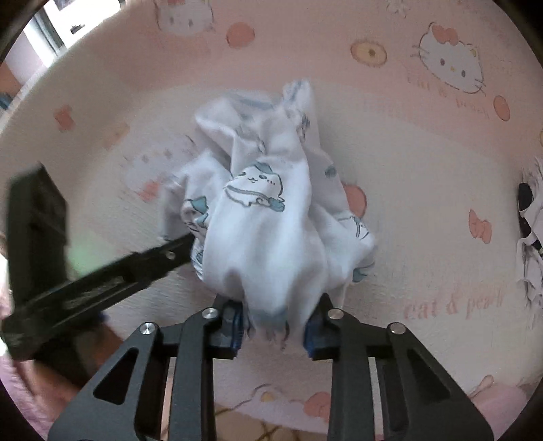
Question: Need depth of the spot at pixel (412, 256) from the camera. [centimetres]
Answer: approximately 15.3 cm

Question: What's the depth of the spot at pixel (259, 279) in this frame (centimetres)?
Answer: approximately 8.6 cm

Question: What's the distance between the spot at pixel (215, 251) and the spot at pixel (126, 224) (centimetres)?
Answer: approximately 19.0 cm

